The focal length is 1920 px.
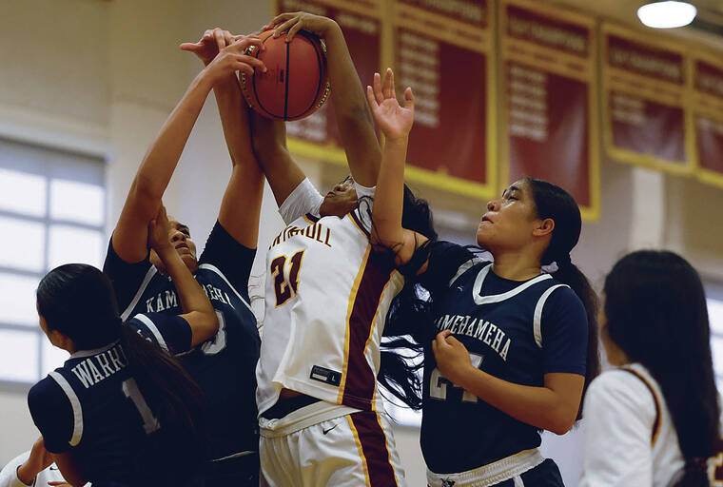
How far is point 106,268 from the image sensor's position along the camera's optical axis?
535cm

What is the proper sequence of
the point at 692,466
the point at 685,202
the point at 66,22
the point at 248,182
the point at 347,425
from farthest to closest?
the point at 685,202 → the point at 66,22 → the point at 248,182 → the point at 347,425 → the point at 692,466

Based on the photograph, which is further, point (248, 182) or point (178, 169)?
point (178, 169)

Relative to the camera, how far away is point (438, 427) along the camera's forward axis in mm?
4936

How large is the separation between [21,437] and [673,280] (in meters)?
6.78

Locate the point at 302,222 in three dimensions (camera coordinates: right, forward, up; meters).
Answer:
(-0.17, 5.35, 0.06)

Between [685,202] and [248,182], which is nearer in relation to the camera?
[248,182]

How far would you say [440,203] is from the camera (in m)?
13.6

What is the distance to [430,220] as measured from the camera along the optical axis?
537 centimetres

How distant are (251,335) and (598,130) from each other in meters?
7.95

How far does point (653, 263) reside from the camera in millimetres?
3957

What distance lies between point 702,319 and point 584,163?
29.1 feet

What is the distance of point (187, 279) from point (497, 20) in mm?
7495

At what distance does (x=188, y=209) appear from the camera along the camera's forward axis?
1148cm

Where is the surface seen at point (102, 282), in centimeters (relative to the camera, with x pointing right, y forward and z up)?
(-63, 466, -10)

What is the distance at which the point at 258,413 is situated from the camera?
5149 mm

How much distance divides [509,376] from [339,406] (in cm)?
43

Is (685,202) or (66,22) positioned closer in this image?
(66,22)

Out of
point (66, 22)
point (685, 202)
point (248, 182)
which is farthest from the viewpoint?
point (685, 202)

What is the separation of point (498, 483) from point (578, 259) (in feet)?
30.3

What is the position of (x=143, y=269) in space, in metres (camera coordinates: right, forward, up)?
(-0.61, 5.37, -0.07)

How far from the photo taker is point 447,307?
5.11m

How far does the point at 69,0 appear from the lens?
1160 cm
